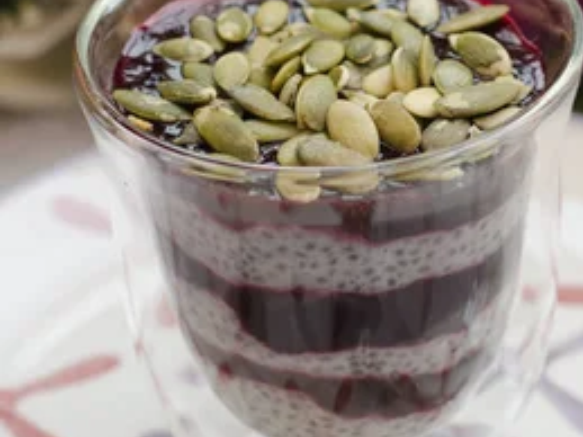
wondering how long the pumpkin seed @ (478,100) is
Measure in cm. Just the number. 1.5
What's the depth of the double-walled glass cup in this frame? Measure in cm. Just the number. 40.8
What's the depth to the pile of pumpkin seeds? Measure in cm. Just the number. 41.6
